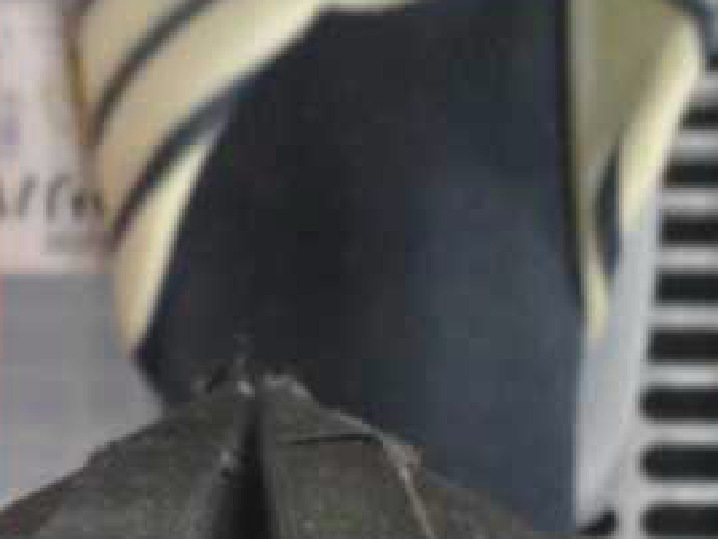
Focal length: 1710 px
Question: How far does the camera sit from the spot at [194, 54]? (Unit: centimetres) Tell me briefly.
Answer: 28.1 cm, roughly.

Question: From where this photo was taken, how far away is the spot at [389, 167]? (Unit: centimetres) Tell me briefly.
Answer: That's 30.9 cm.

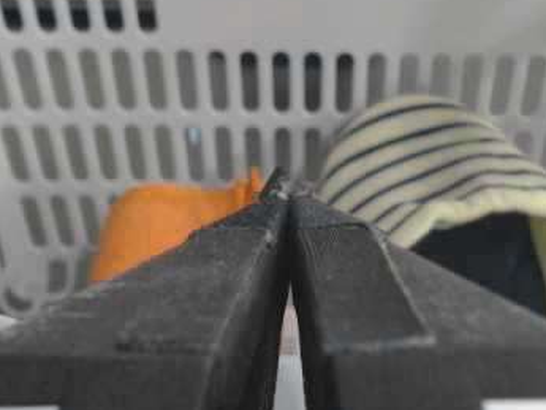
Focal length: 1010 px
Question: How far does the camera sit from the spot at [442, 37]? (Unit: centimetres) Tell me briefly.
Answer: 41.8 cm, roughly.

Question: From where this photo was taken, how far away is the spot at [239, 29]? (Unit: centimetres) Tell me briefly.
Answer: That's 41.6 cm.

